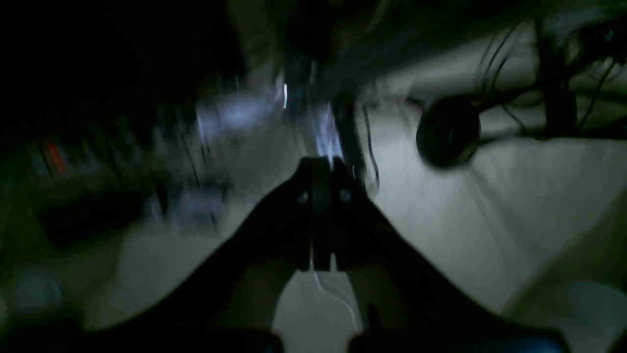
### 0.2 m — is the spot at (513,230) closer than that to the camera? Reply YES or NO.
NO

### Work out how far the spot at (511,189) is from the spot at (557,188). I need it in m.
~0.042 m

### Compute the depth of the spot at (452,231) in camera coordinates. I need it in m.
~0.258 m

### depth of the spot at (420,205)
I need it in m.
~0.255 m

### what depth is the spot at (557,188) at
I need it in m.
~0.256 m

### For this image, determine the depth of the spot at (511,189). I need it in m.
~0.261 m

